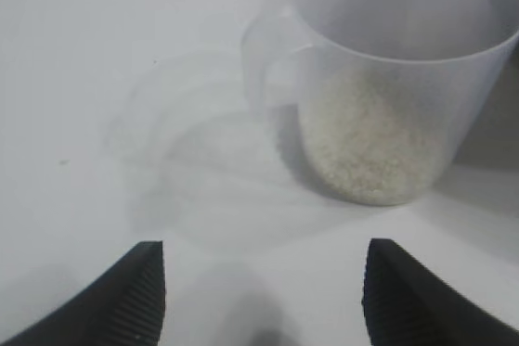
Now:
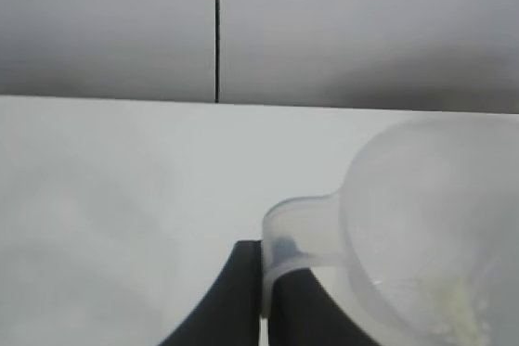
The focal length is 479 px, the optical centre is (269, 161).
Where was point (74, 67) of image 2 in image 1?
out of view
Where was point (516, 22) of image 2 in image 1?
out of view
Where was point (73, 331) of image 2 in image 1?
out of view
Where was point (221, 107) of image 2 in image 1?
out of view
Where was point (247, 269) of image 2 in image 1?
on the gripper
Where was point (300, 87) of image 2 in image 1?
out of view
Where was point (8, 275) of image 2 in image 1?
out of view
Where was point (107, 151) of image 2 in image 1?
out of view
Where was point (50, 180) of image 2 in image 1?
out of view
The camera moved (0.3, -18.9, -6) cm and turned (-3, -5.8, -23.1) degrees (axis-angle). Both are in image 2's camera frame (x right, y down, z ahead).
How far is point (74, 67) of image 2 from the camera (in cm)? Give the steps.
Match in image 1: out of view, so can't triangulate
Depth by eye ~ 45.8 cm
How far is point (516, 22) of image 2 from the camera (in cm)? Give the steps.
Match in image 1: out of view, so can't triangulate
Depth by eye ~ 43.3 cm
